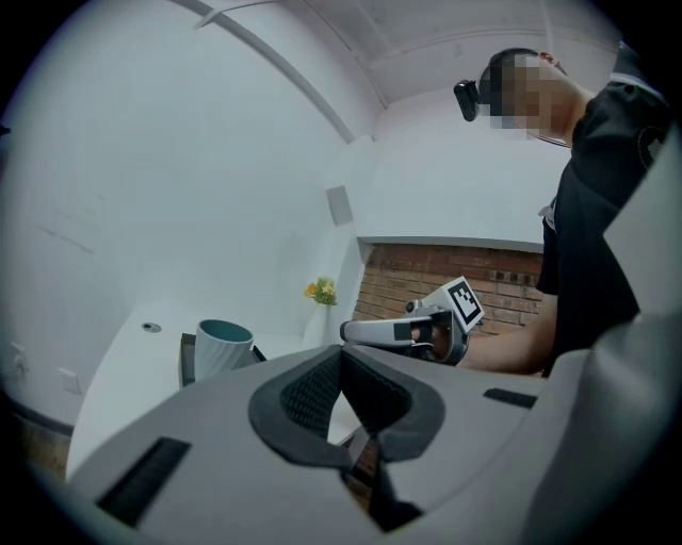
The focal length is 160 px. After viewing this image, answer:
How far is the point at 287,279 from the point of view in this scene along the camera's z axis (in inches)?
30.18

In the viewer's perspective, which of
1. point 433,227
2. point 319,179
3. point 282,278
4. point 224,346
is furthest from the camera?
point 319,179

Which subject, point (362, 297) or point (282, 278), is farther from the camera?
point (362, 297)

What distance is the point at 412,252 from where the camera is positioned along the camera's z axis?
829mm

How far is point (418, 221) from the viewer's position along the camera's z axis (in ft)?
2.314

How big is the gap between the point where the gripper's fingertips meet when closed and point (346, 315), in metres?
0.825

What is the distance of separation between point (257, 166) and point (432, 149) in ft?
3.182

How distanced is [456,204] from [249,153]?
937 mm

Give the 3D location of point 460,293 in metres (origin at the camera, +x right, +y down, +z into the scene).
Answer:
(0.165, 0.030, 0.191)

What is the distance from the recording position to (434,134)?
2.534 feet

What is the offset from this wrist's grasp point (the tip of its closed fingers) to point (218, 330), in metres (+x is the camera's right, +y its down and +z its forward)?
(-0.179, 0.030, 0.077)

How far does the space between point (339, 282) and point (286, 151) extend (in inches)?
28.31

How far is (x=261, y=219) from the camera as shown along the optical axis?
64.1cm

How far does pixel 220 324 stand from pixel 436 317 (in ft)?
0.947

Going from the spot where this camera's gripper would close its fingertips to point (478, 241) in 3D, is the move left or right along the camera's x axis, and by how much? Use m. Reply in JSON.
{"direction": "right", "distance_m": 0.567}

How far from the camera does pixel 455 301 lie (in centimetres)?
18.2

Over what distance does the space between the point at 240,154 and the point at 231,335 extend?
70.5cm

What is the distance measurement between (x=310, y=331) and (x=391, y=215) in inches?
27.70

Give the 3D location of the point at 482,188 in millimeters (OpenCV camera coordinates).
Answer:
(645, -380, 548)

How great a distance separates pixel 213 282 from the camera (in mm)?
530

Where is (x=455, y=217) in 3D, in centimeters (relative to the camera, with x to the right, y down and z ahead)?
(50.2, -23.8, 60.1)

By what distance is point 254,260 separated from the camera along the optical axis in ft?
2.096

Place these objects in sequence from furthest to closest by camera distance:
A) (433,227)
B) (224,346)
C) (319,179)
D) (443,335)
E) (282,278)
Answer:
1. (319,179)
2. (282,278)
3. (433,227)
4. (443,335)
5. (224,346)

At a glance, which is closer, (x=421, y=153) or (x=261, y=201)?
(x=261, y=201)

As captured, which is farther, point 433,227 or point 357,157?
point 357,157

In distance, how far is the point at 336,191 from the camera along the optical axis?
2.715ft

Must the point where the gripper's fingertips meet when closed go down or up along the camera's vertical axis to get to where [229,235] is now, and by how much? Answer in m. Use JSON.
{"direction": "up", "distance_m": 0.196}
